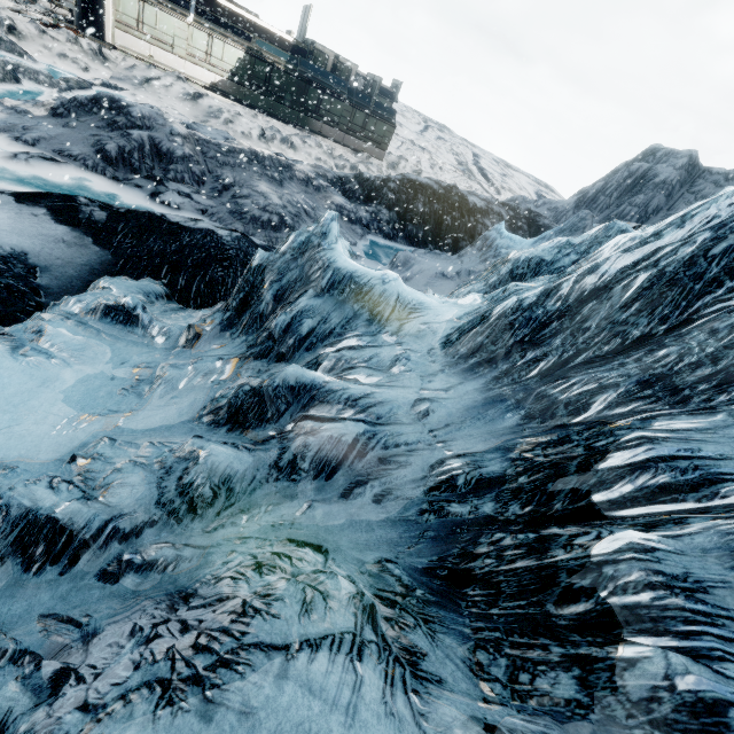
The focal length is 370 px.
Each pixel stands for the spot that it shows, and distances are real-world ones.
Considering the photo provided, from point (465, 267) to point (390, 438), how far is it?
12.5 m

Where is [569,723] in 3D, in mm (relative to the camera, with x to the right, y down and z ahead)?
(548, 963, 993)

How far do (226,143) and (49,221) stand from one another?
818 cm

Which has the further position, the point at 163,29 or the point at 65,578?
the point at 163,29

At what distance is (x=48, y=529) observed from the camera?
251 cm

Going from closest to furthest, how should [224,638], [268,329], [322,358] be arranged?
[224,638]
[322,358]
[268,329]

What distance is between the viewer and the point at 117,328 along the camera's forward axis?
5.23 metres

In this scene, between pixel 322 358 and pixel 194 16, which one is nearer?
pixel 322 358

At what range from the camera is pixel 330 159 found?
82.1ft

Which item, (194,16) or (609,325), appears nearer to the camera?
(609,325)

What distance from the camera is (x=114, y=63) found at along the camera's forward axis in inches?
795

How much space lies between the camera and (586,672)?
3.44 feet

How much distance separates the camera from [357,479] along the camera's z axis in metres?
2.49

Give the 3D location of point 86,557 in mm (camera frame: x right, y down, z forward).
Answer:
(-1886, 1285, 2469)

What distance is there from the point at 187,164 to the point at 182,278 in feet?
23.1

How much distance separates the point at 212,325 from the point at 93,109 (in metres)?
12.7

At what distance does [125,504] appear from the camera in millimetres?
2627

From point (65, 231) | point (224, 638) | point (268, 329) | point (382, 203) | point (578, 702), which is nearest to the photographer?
point (578, 702)

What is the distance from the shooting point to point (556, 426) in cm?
224

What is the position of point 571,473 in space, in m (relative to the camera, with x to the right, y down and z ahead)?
(0.98, 0.51, 1.76)

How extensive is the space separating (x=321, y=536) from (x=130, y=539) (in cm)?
140

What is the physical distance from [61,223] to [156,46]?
892 inches

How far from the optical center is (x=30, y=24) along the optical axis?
17.5 metres
